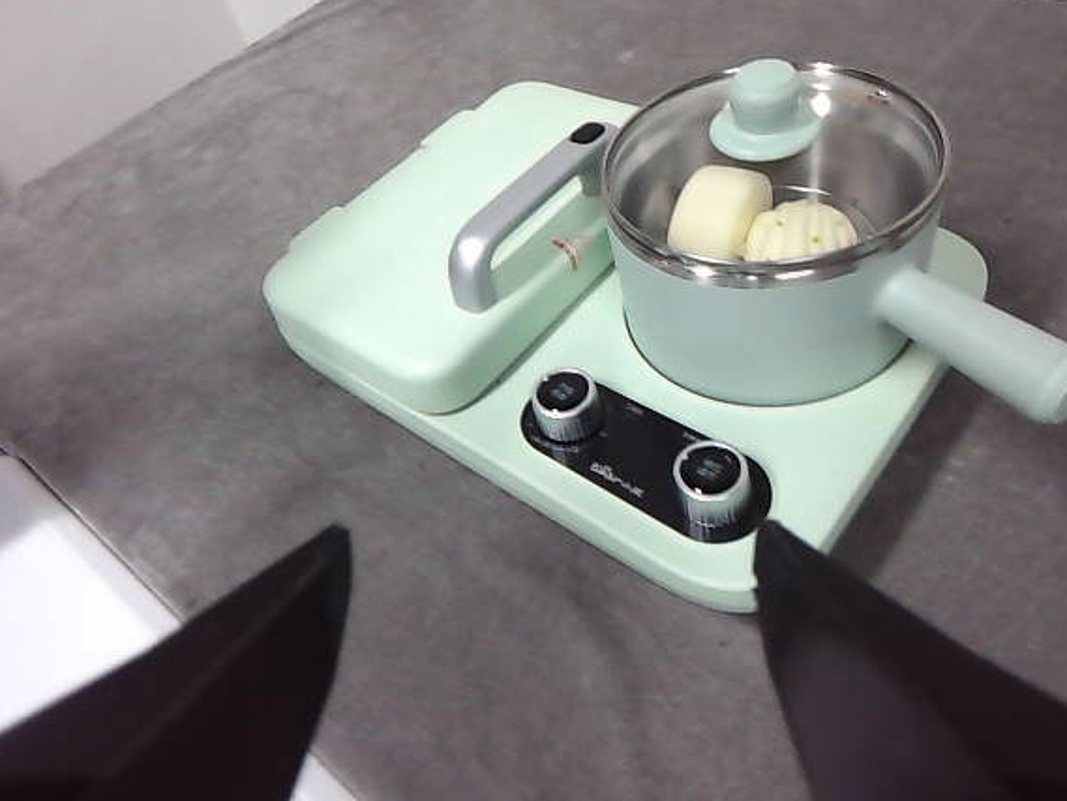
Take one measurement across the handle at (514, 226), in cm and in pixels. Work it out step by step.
True size ≈ 13.3 cm
Endpoints: (453, 292), (610, 125)
Size in pixels = √((610 − 453)² + (292 − 125)²) = 229 px
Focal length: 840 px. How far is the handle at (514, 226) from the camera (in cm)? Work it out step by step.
Distance = focal length × true size / size in pixels = 840 × 13.3 / 229 = 48.8 cm
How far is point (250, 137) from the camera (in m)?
0.811
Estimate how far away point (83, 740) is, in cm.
7.2
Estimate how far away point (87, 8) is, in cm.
139.6
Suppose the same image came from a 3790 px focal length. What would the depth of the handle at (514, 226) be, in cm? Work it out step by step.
Distance = focal length × true size / size in pixels = 3790 × 13.3 / 229 = 220.1 cm
